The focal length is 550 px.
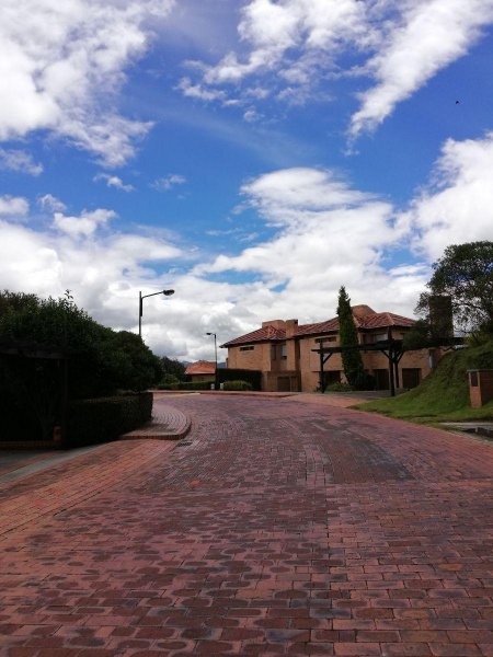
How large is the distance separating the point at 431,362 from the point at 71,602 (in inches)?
1183

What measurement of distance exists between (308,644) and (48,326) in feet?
45.6

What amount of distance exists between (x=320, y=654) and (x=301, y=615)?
0.53 meters

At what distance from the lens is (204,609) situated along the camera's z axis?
3883mm

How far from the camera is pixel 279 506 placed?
696cm

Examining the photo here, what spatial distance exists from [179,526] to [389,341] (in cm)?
2677

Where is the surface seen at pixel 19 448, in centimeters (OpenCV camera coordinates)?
(-639, 337, 1534)

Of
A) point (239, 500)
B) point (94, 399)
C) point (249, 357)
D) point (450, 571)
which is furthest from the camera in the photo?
point (249, 357)

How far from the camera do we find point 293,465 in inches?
388

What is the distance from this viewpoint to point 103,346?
16.3 meters

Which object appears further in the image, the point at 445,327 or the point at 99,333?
the point at 445,327

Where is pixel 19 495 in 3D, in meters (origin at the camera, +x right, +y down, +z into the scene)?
(-3.58, 2.63, 8.59)

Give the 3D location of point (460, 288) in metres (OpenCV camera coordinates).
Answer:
(8.34, -1.56, 21.23)

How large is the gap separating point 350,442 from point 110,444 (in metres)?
6.21

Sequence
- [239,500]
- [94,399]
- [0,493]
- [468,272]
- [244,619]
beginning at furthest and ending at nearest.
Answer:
[468,272]
[94,399]
[0,493]
[239,500]
[244,619]

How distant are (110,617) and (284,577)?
1.41m

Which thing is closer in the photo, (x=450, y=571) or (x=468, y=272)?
(x=450, y=571)

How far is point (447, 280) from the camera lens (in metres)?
21.5

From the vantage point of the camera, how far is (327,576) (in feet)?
14.6

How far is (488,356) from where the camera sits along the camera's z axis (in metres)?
19.3

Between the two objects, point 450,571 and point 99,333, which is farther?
point 99,333

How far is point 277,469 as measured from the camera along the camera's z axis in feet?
31.5

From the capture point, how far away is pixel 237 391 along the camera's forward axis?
130 ft
